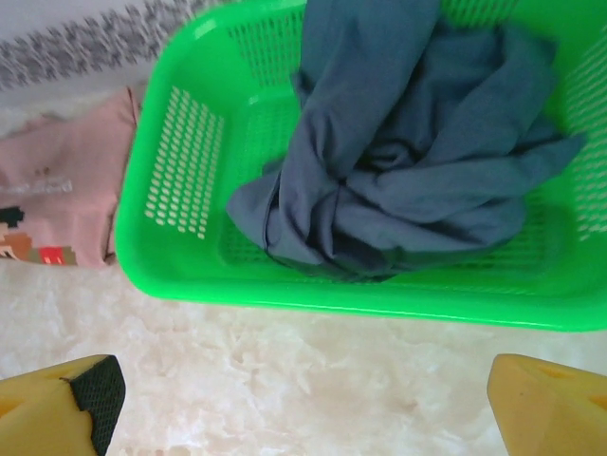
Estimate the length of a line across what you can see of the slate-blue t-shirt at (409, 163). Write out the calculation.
True size: about 20.5 cm
Edges: (365, 276), (463, 28)
Size in the image = sqrt((463 - 365)^2 + (276 - 28)^2) = 267 px
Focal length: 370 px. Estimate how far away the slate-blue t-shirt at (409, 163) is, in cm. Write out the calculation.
Depth = focal length * true size / size in the image = 370 * 20.5 / 267 = 28.4 cm
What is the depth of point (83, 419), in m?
0.080
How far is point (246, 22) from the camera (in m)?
0.333
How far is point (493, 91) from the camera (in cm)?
24.9
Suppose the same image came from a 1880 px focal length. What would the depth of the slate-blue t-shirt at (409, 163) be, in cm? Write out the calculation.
Depth = focal length * true size / size in the image = 1880 * 20.5 / 267 = 144.3 cm
